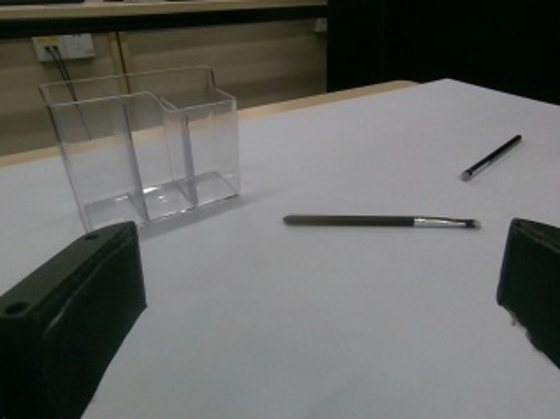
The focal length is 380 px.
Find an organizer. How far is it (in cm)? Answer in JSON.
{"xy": [146, 127], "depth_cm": 26.4}
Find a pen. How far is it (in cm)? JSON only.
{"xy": [483, 163], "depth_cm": 39.0}
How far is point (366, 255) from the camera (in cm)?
27.2
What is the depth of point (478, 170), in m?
0.387
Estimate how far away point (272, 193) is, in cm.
34.5
